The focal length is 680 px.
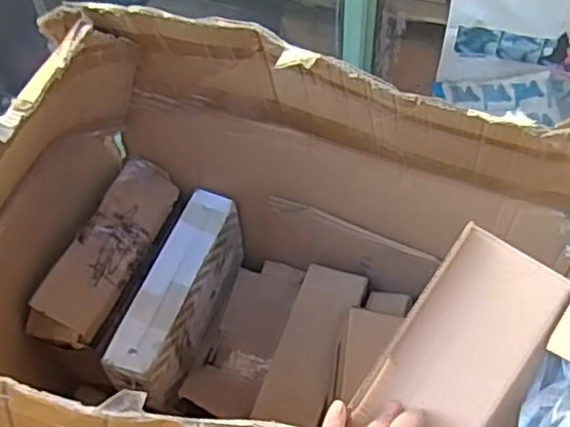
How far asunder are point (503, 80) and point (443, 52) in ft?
0.418

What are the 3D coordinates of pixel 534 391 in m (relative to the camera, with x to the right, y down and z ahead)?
(0.157, 0.112, 0.422)

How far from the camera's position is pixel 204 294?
3.792ft

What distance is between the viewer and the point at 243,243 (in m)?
1.273

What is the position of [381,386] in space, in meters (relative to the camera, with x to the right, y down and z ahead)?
(0.063, 0.113, 0.441)

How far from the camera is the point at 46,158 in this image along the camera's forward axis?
96.4cm

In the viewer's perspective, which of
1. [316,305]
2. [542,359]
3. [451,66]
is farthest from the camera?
[451,66]

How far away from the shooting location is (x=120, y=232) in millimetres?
1083

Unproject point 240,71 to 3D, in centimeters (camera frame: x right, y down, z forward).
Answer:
(-5.6, -18.2, 87.3)

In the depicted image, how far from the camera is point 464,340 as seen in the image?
436mm

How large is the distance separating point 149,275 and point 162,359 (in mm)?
136

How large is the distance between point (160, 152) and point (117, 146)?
0.258 ft

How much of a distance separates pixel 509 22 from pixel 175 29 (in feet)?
2.111

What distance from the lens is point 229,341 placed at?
118.6cm

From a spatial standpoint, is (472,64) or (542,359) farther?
(472,64)

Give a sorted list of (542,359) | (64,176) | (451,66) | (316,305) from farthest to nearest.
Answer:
(451,66), (316,305), (64,176), (542,359)

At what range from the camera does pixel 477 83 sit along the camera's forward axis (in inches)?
50.65

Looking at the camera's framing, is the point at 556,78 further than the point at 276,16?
No

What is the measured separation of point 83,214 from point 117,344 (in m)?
0.217

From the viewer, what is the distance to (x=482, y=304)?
1.433ft

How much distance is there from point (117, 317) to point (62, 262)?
12.3 cm

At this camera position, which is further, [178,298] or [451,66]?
[451,66]

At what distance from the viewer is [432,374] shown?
0.437 m
